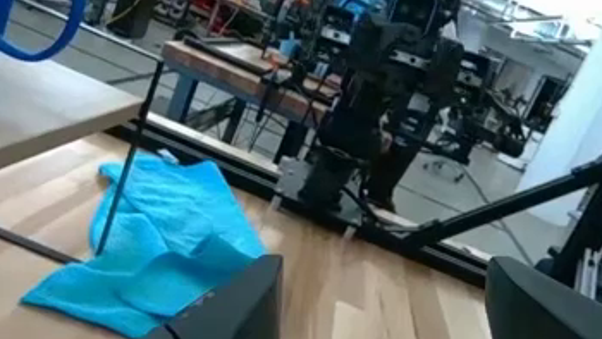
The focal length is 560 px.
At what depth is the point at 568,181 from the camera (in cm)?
72.0

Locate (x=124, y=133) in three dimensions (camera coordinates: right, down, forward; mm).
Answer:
(-236, -48, 775)

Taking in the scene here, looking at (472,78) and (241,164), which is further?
(241,164)

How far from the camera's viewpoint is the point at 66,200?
1.793 ft

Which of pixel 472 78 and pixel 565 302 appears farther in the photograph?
pixel 472 78

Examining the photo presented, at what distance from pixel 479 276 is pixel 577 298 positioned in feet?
2.38

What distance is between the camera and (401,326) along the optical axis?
22.24 inches

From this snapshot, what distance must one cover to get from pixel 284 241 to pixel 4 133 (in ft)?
1.37

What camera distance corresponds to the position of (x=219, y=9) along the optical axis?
4.87 m

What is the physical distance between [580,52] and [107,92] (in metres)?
4.79

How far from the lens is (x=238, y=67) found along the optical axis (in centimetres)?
191.6

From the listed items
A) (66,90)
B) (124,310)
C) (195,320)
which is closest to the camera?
(195,320)

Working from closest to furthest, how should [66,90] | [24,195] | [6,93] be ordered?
1. [6,93]
2. [66,90]
3. [24,195]

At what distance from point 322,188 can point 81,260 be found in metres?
0.37

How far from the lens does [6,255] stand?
0.43 meters

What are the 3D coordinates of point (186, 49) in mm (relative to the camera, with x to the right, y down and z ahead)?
(-369, -392, 1870)

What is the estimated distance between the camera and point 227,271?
18.56 inches

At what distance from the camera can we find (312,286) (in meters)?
0.57

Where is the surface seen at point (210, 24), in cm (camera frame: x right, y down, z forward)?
(-76.5, -124.1, 491.6)

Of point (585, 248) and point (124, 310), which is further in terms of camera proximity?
point (585, 248)

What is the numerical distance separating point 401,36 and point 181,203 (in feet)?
0.97

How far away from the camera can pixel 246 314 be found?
8.0cm

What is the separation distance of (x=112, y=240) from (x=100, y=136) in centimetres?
30.0
